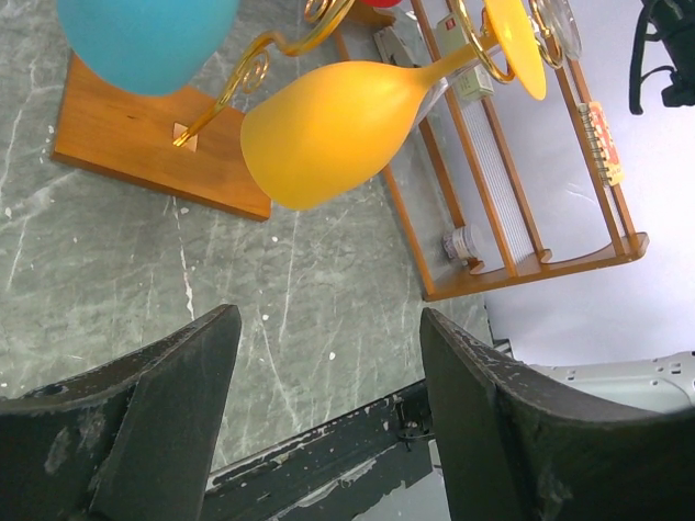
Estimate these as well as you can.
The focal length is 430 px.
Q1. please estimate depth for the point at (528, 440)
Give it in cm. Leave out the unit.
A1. 6.7

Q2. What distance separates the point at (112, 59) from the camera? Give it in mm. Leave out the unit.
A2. 227

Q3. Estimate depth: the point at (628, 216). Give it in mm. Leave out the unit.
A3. 564

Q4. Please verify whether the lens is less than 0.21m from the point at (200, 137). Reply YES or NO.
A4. NO.

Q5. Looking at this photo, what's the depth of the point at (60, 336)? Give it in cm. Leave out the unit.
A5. 33.4

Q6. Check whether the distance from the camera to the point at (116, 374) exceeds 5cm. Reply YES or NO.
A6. YES.

